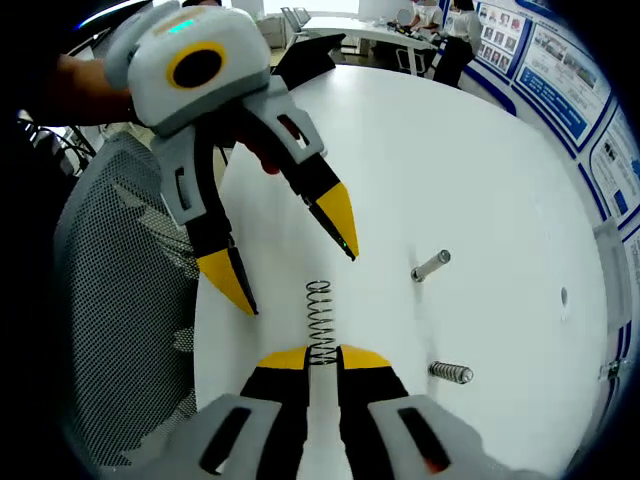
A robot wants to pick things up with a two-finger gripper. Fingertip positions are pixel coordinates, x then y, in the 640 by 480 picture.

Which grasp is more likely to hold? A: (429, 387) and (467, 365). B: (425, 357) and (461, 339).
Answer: A

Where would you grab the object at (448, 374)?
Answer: [[433, 380], [462, 363]]

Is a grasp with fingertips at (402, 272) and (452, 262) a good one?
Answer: Yes

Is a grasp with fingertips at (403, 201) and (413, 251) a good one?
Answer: No

